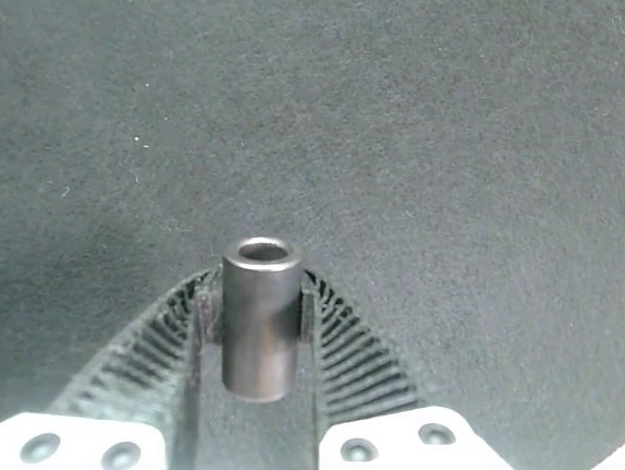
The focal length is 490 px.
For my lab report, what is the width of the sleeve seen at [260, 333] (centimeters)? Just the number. 1.9
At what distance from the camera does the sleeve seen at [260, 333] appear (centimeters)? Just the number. 11.8
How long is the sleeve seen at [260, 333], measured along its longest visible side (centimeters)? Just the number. 4.0
